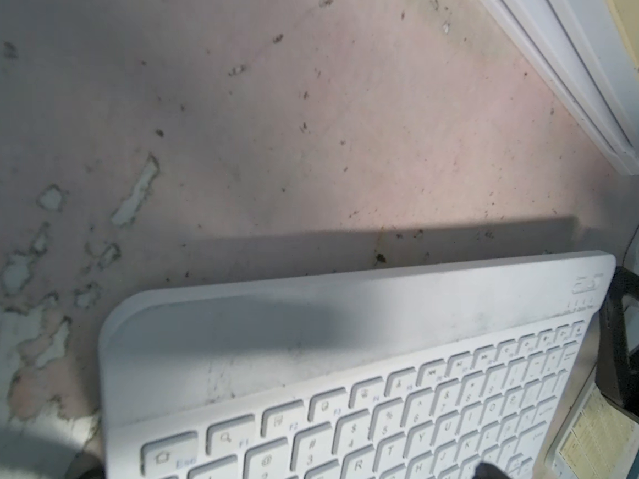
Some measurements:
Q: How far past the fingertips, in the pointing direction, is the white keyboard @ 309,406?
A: 2.7cm
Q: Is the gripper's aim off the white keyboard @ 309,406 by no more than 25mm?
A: yes
